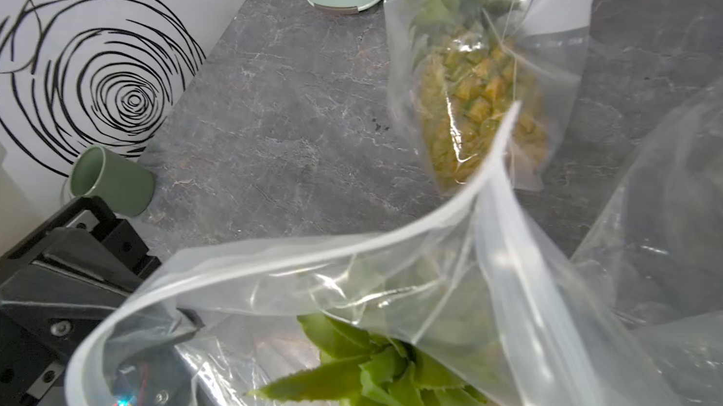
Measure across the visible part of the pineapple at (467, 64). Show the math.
Physical size ≈ 7.3 cm
Edge pixels: (418, 77), (516, 53)
Apparent size = √((516 − 418)² + (77 − 53)²) = 101 px
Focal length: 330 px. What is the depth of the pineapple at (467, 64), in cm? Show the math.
Depth = focal length × physical size ÷ apparent size = 330 × 7.3 ÷ 101 = 23.9 cm
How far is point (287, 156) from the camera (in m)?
0.426
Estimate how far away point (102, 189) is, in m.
0.453
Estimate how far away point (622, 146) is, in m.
0.281
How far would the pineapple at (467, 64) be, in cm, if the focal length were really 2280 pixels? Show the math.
Depth = focal length × physical size ÷ apparent size = 2280 × 7.3 ÷ 101 = 164.8 cm
